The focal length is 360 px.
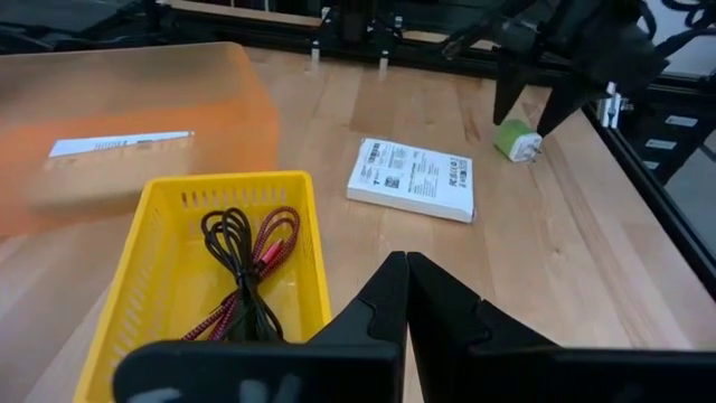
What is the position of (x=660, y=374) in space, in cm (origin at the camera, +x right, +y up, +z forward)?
(2.8, -1.6, 3.4)

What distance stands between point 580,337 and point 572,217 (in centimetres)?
13.6

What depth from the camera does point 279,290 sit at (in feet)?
0.86

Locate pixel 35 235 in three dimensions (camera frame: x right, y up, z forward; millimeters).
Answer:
(-254, -23, 279)

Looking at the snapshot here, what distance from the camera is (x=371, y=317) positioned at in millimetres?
66

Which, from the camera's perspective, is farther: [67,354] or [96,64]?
[96,64]

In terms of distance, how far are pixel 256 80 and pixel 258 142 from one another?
0.246 ft

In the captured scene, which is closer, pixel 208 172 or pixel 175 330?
pixel 175 330

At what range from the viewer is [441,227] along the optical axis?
0.33 m

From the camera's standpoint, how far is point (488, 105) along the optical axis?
513mm

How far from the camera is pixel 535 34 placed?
338mm

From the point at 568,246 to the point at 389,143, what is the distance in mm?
200

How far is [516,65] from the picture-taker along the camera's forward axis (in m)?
0.35

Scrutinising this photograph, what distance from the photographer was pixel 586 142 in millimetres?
467

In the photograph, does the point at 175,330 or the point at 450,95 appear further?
the point at 450,95

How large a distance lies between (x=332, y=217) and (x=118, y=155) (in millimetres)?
176

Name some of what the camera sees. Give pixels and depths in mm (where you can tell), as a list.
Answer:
- yellow bin [201, 279]: 261 mm
- black cord [229, 242]

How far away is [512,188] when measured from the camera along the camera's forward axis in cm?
38.0
